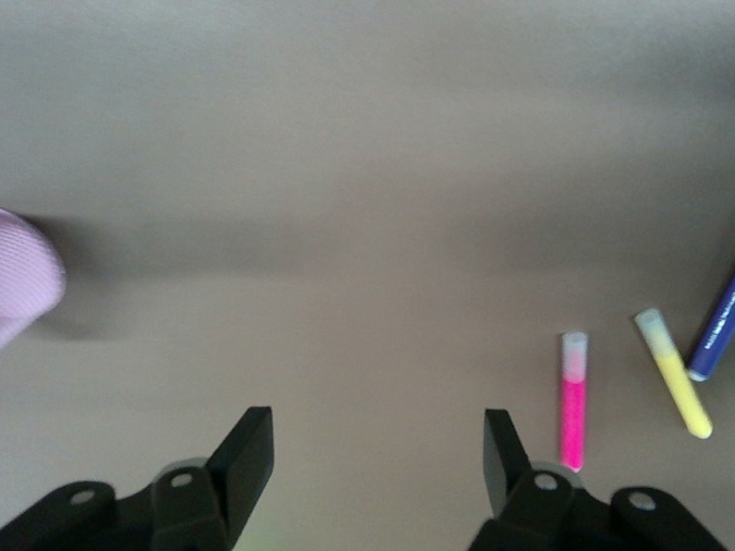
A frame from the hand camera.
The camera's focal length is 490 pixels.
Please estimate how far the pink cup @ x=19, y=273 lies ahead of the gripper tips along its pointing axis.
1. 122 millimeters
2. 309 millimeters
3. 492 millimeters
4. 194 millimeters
1.
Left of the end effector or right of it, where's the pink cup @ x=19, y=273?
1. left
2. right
1.
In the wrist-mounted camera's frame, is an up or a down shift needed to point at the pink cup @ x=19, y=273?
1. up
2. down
1.
